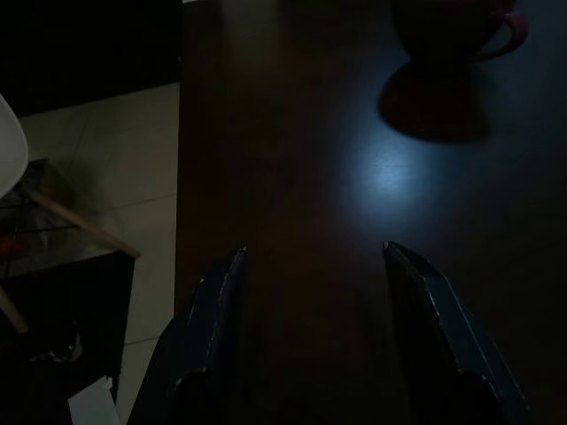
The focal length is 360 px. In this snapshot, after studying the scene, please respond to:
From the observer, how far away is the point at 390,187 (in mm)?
212

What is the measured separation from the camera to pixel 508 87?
25.6 centimetres

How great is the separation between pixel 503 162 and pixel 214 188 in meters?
0.17

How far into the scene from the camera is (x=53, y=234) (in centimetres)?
105.1

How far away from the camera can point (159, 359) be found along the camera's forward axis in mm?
69

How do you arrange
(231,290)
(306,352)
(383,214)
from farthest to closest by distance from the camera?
1. (383,214)
2. (306,352)
3. (231,290)

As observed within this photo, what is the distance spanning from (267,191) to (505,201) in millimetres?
133

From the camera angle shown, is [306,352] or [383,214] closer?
[306,352]

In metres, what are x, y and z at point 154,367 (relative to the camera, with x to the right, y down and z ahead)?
(-0.025, 0.030, 0.068)

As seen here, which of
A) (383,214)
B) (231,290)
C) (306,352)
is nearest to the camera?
(231,290)

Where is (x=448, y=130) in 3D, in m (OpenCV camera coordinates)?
(0.107, -0.052, 0.236)

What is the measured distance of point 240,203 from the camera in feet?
0.72

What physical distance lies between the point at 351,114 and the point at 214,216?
0.405ft

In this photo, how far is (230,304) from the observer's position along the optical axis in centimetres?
8.0

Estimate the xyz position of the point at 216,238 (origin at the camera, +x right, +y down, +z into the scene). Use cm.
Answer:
(-3.7, 1.5, 19.2)

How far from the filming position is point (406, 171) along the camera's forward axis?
21.8cm

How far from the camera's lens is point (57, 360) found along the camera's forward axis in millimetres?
819

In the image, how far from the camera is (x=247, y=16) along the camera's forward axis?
15.67 inches

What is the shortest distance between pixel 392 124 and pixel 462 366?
8.13 inches

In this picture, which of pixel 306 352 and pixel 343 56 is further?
pixel 343 56

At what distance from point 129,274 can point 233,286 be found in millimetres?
961

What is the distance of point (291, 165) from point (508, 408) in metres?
0.18

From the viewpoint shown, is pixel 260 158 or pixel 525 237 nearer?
pixel 525 237
